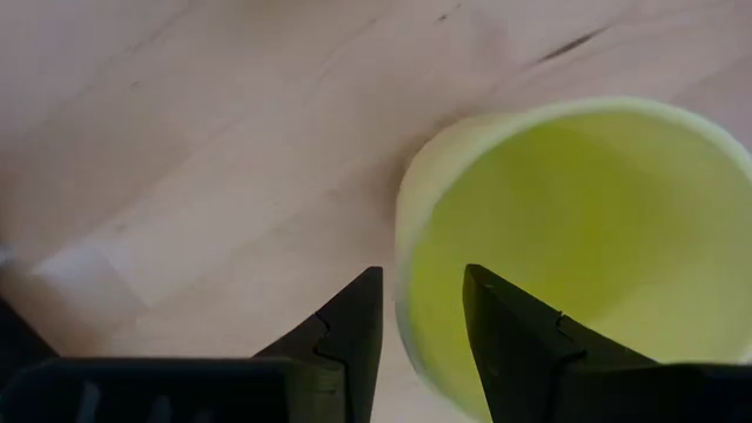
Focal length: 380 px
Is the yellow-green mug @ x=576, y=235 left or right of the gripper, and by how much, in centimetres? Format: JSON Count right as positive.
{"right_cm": 7.2}
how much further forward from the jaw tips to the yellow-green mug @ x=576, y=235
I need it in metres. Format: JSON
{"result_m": 0.049}
